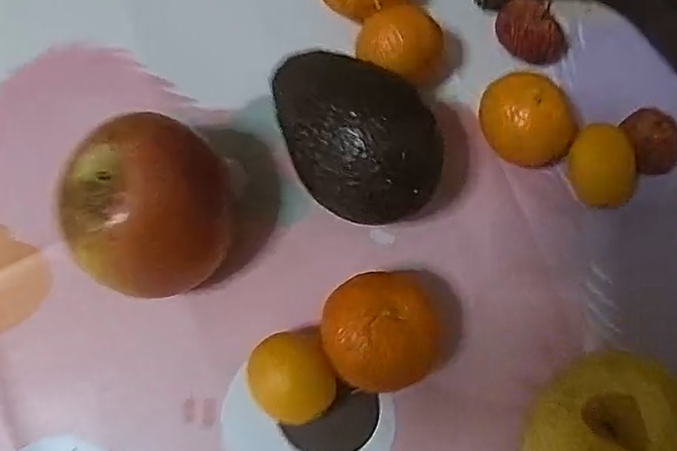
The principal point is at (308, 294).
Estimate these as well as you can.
How many inches is the pear from the camera along each axis? The axes are x right, y down, z forward; give signed x, y, z.
(4.1, 1.8, 7.7)
Determine the 3D coordinates of the apple in the camera frame, defined as x right, y down, z forward, and express them in inches.
(-2.1, -1.3, 7.9)
